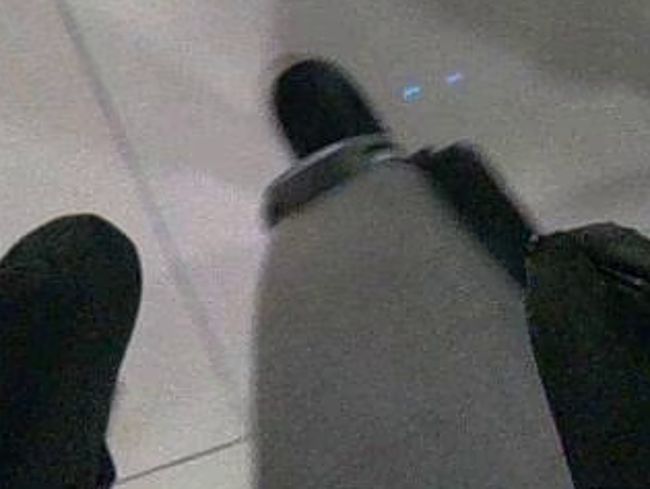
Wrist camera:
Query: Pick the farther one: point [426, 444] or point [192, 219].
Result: Point [192, 219].
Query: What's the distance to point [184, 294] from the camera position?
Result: 0.654 metres.
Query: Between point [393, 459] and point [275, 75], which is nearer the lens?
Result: Point [393, 459].
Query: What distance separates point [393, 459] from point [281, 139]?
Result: 0.510 metres.
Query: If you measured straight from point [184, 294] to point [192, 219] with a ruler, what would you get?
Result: 0.061 metres.
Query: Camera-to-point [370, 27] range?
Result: 0.595 metres.
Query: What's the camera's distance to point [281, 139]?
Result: 0.622 metres.
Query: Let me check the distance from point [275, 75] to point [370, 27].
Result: 0.076 metres.
